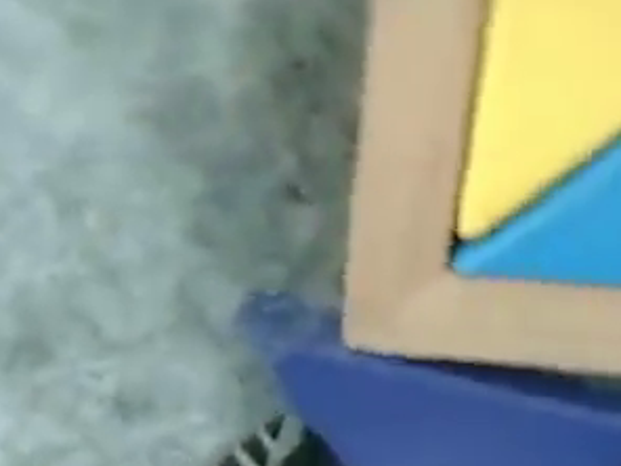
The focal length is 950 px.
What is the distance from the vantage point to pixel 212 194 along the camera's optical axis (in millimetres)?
105

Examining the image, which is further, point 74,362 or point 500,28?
point 74,362

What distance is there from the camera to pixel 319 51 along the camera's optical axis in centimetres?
9.9

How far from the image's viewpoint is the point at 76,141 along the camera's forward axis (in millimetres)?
104

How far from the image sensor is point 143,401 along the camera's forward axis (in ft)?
0.379

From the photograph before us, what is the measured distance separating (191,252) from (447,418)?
3.4 cm

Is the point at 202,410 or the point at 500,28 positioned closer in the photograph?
the point at 500,28

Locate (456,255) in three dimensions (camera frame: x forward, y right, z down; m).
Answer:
(0.098, 0.015, 0.002)

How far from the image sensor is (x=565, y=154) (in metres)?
0.091

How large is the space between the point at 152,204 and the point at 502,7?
0.142 feet

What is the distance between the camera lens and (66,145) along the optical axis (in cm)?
10.4

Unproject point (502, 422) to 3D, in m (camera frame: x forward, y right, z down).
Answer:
(0.104, 0.021, 0.021)

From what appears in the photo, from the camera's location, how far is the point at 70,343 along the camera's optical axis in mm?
113

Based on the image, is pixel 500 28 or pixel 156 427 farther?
pixel 156 427

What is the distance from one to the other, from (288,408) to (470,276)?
3.0 centimetres

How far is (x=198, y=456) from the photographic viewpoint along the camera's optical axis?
0.118 m

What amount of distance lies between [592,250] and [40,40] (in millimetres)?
60

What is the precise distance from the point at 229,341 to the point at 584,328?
41 mm

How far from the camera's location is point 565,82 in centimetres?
8.9

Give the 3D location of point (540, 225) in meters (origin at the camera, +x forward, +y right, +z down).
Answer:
(0.094, 0.023, -0.001)

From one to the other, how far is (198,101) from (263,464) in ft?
0.135
